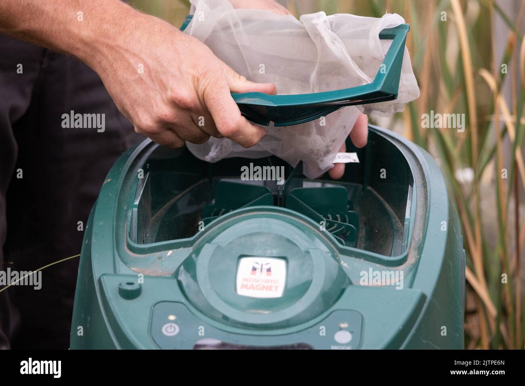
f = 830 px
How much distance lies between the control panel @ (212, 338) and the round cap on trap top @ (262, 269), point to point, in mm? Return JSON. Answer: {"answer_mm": 69}
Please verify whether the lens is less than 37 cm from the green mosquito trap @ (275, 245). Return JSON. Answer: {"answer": false}
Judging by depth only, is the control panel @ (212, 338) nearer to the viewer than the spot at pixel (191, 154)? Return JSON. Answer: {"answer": true}
